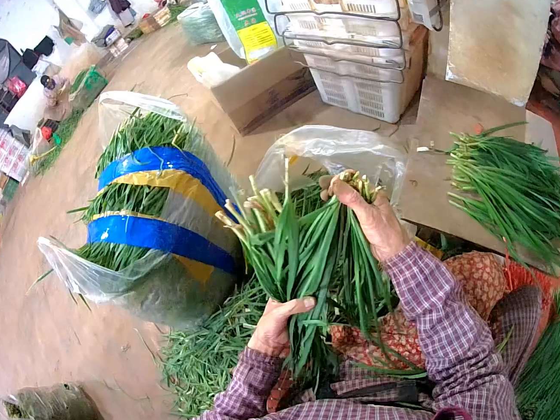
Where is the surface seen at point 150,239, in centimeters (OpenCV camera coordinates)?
(-25.7, 5.9, 47.7)

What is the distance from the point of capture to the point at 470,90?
505 millimetres

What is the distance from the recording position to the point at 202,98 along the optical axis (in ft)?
5.167

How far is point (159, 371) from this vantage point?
826 mm

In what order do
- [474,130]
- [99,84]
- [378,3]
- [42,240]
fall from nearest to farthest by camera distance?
[42,240] < [474,130] < [378,3] < [99,84]

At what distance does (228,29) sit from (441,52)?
96.7 centimetres

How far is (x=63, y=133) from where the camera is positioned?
97.64 inches

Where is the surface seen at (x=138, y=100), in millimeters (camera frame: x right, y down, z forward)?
(-348, -274, 544)

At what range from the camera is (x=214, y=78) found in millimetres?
962

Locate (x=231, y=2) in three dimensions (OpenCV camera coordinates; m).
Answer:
(-0.215, -0.958, 0.916)

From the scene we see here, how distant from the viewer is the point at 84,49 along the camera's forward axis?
3311 millimetres

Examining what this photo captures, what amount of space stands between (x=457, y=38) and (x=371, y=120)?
0.594 m

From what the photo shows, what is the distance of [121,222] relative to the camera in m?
0.499

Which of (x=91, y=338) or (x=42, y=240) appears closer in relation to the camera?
(x=42, y=240)

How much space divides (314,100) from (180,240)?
1.016 m

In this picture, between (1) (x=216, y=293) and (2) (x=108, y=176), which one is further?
(1) (x=216, y=293)

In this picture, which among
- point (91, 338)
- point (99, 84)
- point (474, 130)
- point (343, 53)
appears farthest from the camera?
point (99, 84)

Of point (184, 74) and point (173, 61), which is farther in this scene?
point (173, 61)

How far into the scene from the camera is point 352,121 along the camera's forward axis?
1034 mm

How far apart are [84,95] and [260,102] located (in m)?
2.976

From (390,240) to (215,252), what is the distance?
0.474 meters

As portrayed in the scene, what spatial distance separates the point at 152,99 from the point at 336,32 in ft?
2.003

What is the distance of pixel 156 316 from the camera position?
0.606 metres
